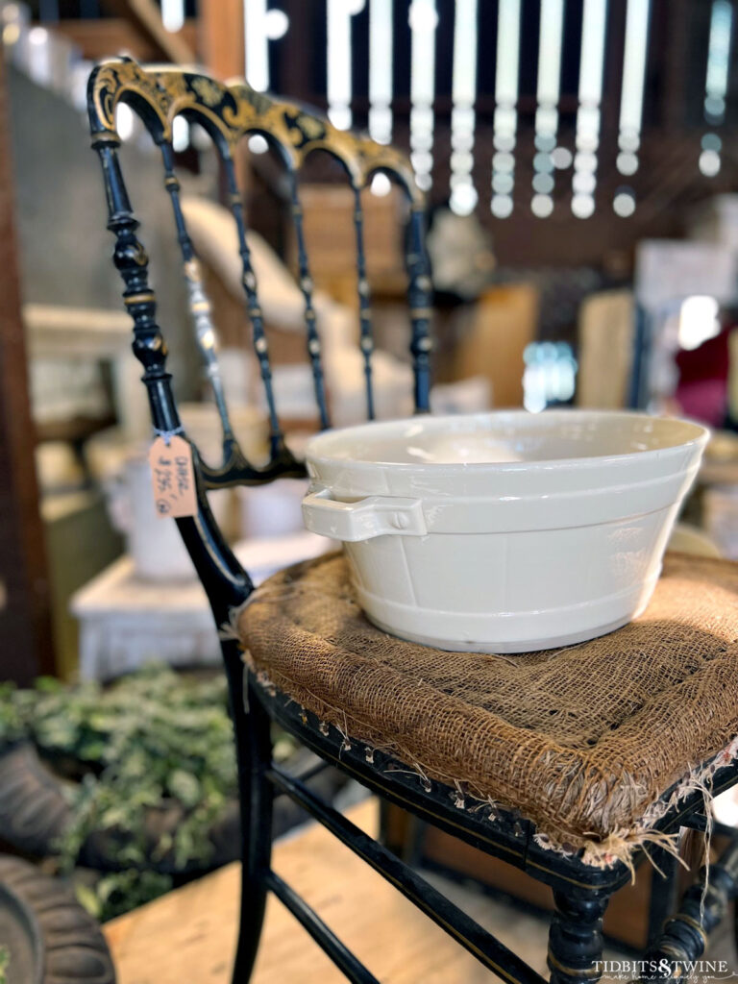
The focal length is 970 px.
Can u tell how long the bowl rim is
approx. 0.289 m
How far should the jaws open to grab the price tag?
approx. 0.036 m
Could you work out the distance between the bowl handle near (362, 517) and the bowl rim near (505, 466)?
approx. 0.106 m
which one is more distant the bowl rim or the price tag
the price tag
